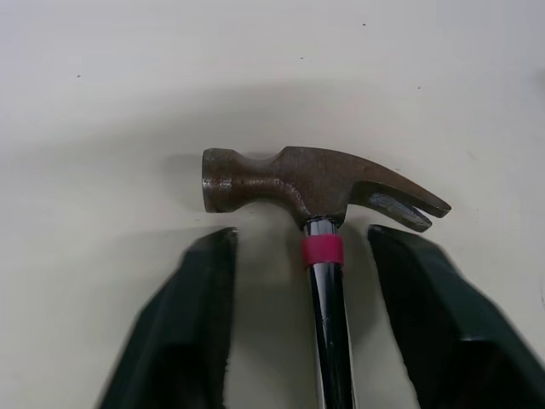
**Question:** Compare the depth of the surface at <131, 282> and the surface at <161, 141>. Which is farther?
**Answer:** The surface at <161, 141>.

**Question:** What's the z-distance of the surface at <411, 204> from the camera?
**Answer:** 106 mm.

**Question:** Kindly provide the distance between the surface at <242, 267> and the surface at <78, 284>.
**Answer:** 47 mm.

**Question:** depth from camera for the surface at <242, 267>
**Answer:** 103 mm.

